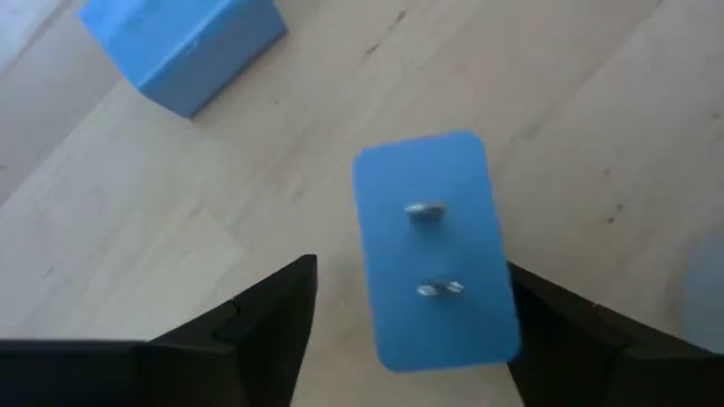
If you nudge a selection box from the blue block at <180, 45> to the blue flat rectangle at <436, 254> on this image using arrow keys, do you press left or right? right
Which of the blue block at <180, 45> or the blue flat rectangle at <436, 254> could be slid right, as the camera sees it, without getting any closer to the other? the blue flat rectangle
